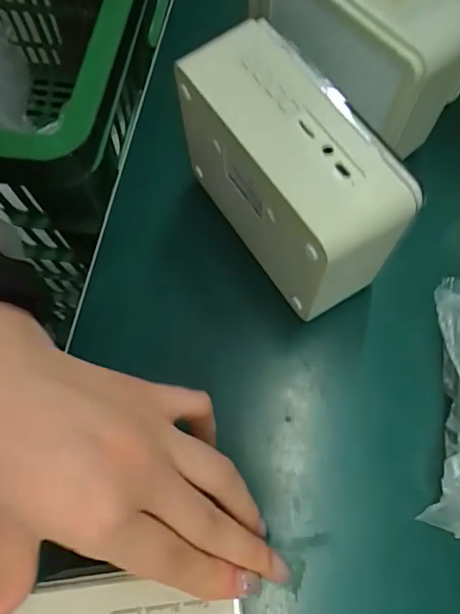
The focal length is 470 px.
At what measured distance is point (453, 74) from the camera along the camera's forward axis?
0.259 metres

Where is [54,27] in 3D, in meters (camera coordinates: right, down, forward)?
(-0.263, -0.420, 0.702)

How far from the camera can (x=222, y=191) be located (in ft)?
0.955

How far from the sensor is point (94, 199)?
0.309 m

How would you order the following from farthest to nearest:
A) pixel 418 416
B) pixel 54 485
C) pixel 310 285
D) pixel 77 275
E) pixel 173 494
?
pixel 77 275, pixel 418 416, pixel 310 285, pixel 173 494, pixel 54 485

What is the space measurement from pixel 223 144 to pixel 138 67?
22.7cm

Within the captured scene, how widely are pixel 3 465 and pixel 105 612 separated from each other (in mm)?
90

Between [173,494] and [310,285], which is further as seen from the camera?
[310,285]

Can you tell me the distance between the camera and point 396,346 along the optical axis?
0.948 ft

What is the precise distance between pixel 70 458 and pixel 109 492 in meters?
0.018

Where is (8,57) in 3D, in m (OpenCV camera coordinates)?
(-0.332, -0.374, 0.700)

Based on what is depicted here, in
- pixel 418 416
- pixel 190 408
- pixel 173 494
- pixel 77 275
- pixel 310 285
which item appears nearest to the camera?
pixel 173 494

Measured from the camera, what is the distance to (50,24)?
0.705m

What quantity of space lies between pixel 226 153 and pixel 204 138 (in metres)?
0.027

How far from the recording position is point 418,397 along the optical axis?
11.19 inches

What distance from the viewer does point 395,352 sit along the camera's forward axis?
28.9cm

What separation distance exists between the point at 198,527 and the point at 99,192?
210 millimetres

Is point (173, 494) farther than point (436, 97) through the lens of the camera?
No

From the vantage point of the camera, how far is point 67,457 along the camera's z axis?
16.6 cm

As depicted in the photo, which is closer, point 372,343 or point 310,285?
point 310,285

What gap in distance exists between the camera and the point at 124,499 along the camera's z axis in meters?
0.168

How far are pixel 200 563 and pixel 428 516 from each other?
5.27 inches

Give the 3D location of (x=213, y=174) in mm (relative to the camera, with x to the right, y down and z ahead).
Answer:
(-10, -82, 291)
